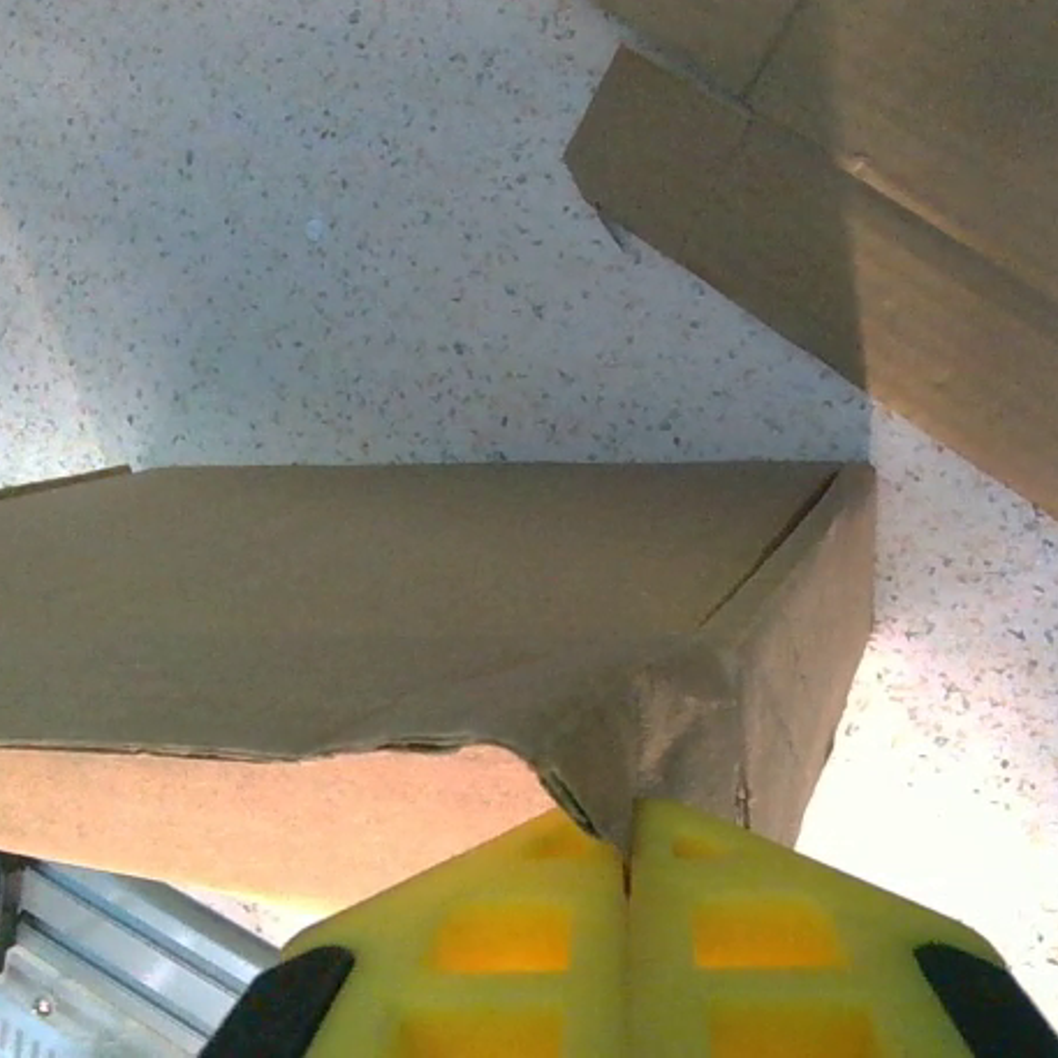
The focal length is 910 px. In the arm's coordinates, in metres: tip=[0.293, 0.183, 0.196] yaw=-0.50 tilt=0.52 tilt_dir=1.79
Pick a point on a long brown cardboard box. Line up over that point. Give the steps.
Long brown cardboard box: at (1038, 188)
Where the gripper would land: (836, 598)
Gap right in the picture: about 0.049 m
Gap up in the picture: about 0.106 m
Picture right, in the arm's axes = (cos(yaw), sin(yaw)) = (cos(-0.50), sin(-0.50)) = (0.878, -0.479)
Picture up, in the arm's axes = (-sin(yaw), cos(yaw)) = (0.479, 0.878)
Move = gap right * picture right + gap up * picture up = 0.049 * (0.878, -0.479) + 0.106 * (0.479, 0.878) = (0.094, 0.070) m
Goal = tip + move = (0.293, 0.183) + (0.094, 0.070) = (0.387, 0.253) m
Distance to move = sqrt(0.094^2 + 0.070^2) = 0.117 m
Lined up before the move (within 0.02 m)? 0.117 >= 0.02, so no
